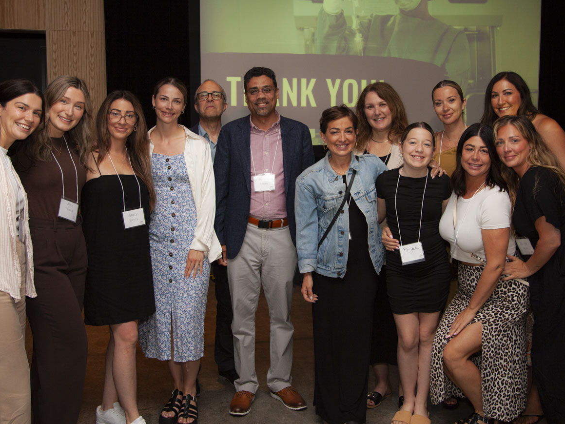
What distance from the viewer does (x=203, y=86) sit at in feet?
11.1

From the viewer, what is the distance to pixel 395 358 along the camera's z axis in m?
2.91

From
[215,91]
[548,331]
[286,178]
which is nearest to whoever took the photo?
[548,331]

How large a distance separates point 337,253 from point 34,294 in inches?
51.3

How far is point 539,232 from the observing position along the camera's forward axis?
91.9 inches

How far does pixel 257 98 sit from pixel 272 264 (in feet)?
2.91

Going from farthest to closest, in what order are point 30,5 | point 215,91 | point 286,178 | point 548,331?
point 30,5 > point 215,91 > point 286,178 > point 548,331

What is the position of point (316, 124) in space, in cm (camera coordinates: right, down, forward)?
(35, -91, 550)

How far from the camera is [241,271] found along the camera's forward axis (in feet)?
9.32

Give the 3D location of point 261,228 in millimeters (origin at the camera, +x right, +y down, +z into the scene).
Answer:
(-112, 88, 2810)

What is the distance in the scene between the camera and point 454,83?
299 centimetres

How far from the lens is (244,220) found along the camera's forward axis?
280 centimetres

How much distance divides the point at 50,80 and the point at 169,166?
367 cm

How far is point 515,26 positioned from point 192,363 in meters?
5.28

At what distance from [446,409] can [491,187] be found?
4.08 ft

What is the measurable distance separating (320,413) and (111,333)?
1092 millimetres

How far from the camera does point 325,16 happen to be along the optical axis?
530 centimetres

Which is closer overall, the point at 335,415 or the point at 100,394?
the point at 335,415

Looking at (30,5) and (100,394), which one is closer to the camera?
(100,394)

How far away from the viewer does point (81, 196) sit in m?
2.39

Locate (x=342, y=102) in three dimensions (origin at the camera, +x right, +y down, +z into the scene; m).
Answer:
(0.63, -1.15, 5.52)

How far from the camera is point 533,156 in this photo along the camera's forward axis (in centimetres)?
238

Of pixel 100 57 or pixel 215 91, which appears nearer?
pixel 215 91
